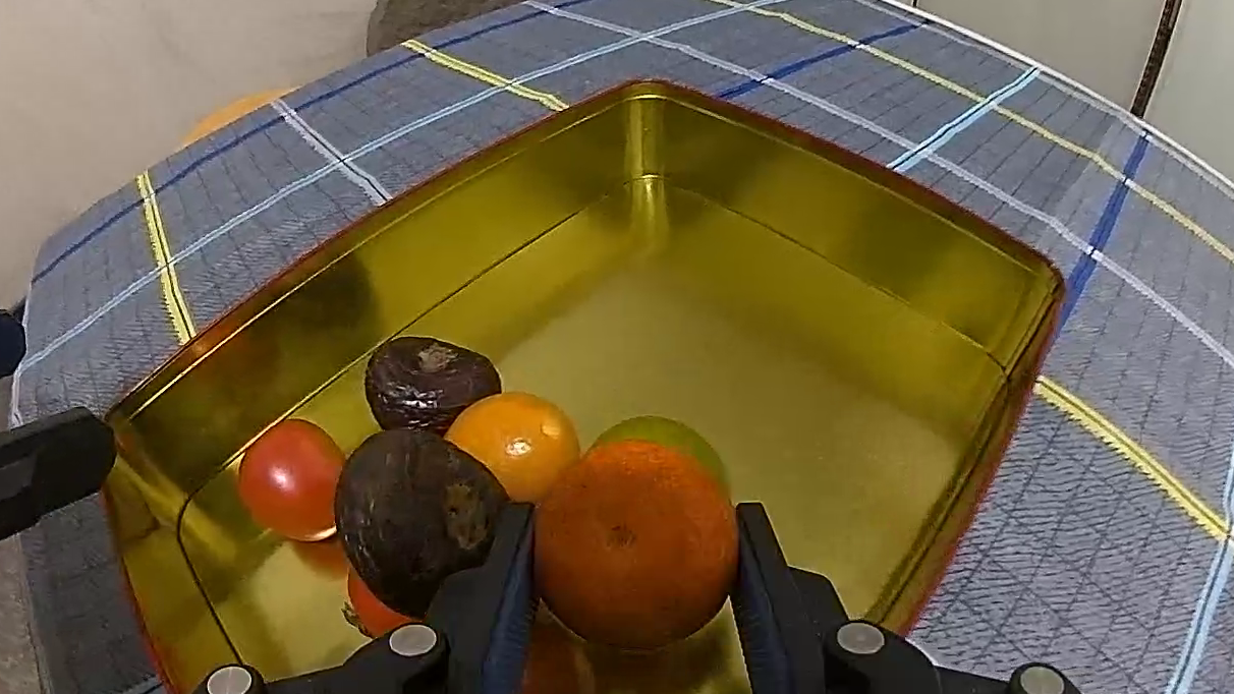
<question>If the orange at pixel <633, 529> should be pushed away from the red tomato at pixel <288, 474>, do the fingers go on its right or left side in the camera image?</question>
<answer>Left.</answer>
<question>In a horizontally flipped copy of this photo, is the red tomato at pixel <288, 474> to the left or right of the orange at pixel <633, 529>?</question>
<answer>Right.</answer>
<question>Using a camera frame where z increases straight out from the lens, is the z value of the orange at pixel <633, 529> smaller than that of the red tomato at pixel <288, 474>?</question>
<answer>Yes.</answer>
